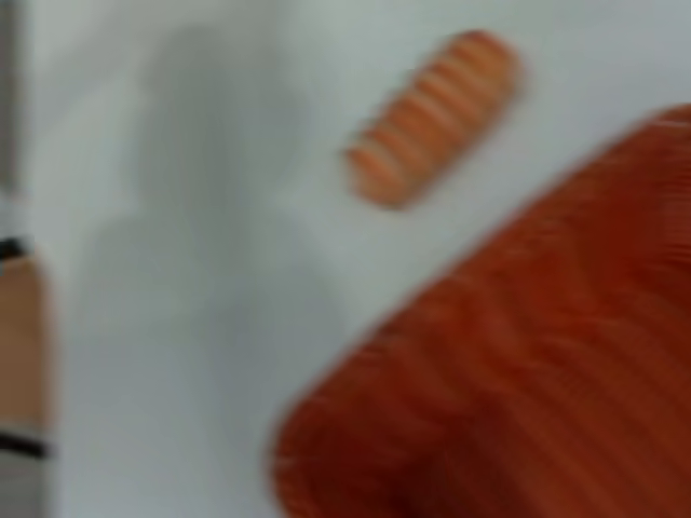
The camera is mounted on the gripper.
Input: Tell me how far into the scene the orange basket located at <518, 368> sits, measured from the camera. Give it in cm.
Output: The depth is 36.8 cm.
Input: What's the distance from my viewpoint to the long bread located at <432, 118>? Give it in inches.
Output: Around 16.5 in.
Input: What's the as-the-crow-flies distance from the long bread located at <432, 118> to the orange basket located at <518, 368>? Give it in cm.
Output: Best guess: 16.6 cm.
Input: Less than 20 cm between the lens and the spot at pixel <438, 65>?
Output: no
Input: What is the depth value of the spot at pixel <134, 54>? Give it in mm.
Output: The depth is 550 mm.
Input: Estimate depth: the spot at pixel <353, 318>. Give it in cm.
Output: Around 41.2 cm.
